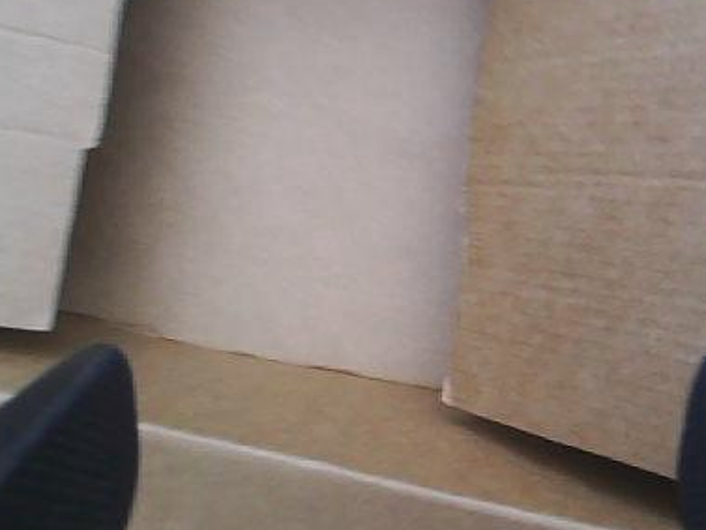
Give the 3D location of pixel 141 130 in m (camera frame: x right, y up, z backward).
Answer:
(-0.083, 0.053, -0.367)

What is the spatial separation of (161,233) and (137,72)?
0.216 ft

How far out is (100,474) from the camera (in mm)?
112

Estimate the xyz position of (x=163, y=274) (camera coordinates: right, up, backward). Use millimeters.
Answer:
(-72, -3, -362)

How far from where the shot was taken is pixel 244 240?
35.9cm

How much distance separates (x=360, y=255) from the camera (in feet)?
1.143

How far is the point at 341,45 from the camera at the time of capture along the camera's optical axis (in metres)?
0.353

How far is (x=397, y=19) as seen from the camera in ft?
1.145

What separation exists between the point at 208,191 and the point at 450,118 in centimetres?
9.8

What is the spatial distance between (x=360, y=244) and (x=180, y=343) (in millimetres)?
77

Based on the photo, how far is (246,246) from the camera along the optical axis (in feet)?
1.177

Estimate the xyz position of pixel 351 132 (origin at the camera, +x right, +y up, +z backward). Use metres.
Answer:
(-0.001, 0.051, -0.352)

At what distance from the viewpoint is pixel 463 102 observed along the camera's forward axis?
344mm

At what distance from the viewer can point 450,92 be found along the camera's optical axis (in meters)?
0.344

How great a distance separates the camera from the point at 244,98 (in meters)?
0.361
